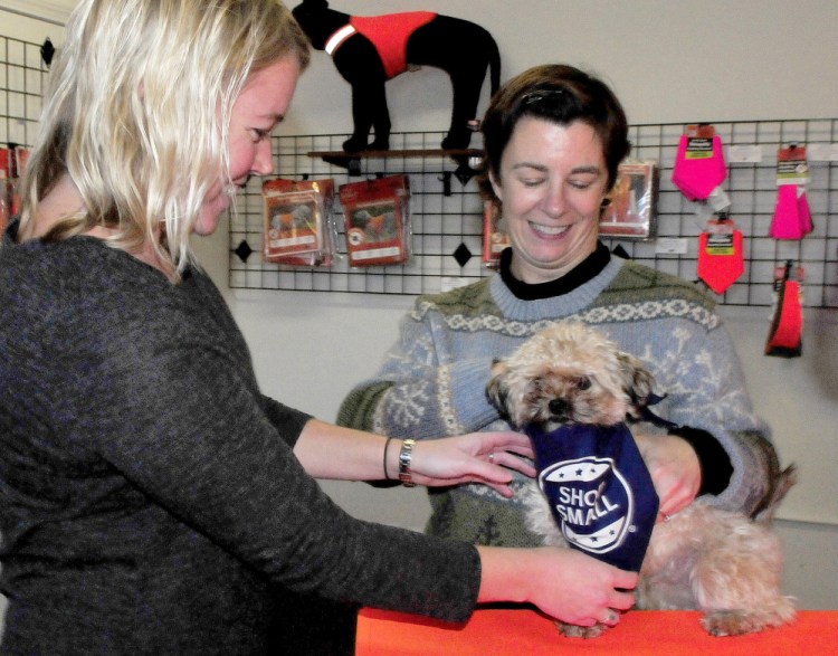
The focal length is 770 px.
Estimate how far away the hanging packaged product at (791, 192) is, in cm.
298.2
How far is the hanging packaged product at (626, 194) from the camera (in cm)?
312.7
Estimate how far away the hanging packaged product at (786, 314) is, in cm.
292.8
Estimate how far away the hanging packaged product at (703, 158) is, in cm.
308.8
